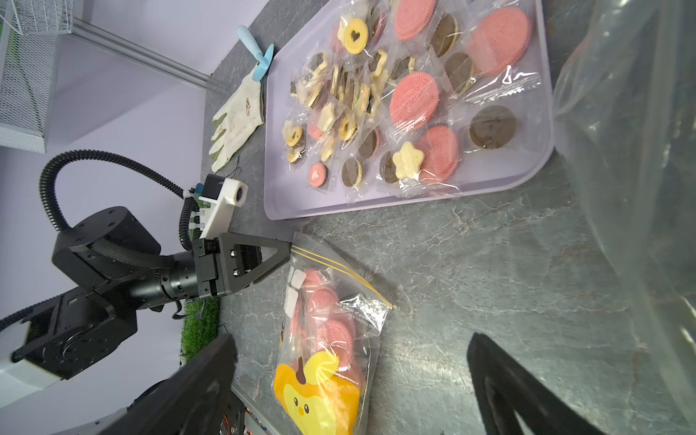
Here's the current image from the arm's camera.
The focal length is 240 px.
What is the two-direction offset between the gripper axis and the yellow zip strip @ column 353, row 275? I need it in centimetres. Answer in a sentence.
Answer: To line the gripper up with the yellow zip strip @ column 353, row 275 in its own frame, it should move 0.4 cm right and 9.8 cm down.
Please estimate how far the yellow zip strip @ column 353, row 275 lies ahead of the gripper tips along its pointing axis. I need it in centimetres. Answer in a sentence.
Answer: The forward distance from the fingertips along the tool axis to the yellow zip strip @ column 353, row 275 is 15.7 cm.
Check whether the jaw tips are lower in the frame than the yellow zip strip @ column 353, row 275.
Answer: Yes.
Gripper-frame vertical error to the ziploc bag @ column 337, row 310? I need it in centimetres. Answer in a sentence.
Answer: The gripper's vertical error to the ziploc bag @ column 337, row 310, expressed in its own frame, is 12.0 cm down.
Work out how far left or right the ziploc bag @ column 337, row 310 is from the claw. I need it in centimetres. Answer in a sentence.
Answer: Taken left-right from the claw, the ziploc bag @ column 337, row 310 is located 1.4 cm left.
